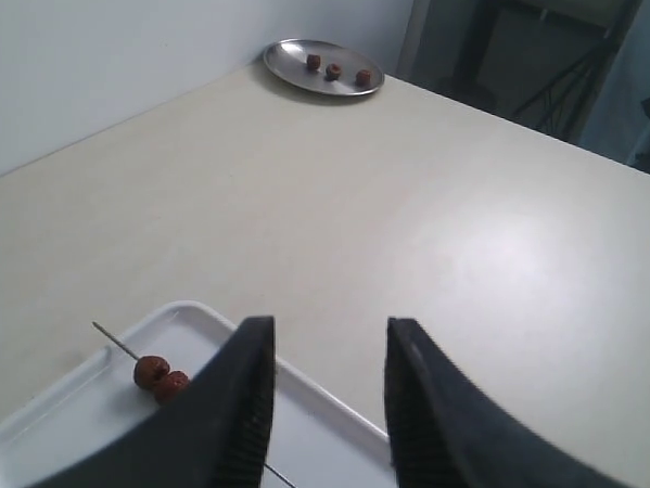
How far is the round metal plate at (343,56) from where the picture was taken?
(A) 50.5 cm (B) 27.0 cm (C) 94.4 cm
(C)
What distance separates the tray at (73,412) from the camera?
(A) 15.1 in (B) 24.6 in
(A)
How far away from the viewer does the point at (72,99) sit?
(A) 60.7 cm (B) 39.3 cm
(A)
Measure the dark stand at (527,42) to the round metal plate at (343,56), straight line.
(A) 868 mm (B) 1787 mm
(B)
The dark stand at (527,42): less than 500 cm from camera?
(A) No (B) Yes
(B)
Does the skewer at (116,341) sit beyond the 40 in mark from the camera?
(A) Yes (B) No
(B)
